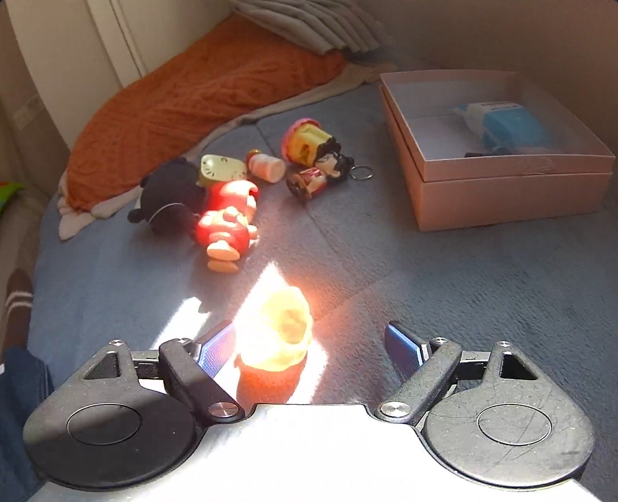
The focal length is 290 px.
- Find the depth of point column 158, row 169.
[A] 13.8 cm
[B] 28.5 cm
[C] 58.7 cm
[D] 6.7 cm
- [B]
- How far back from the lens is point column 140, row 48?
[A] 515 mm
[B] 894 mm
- [A]
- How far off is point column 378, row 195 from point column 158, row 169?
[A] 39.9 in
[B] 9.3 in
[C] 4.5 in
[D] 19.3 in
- [B]
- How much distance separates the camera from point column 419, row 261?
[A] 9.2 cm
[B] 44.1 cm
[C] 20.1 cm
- [C]
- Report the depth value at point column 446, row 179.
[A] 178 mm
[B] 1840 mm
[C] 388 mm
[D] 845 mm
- [A]
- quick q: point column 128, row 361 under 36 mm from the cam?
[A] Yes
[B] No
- [B]
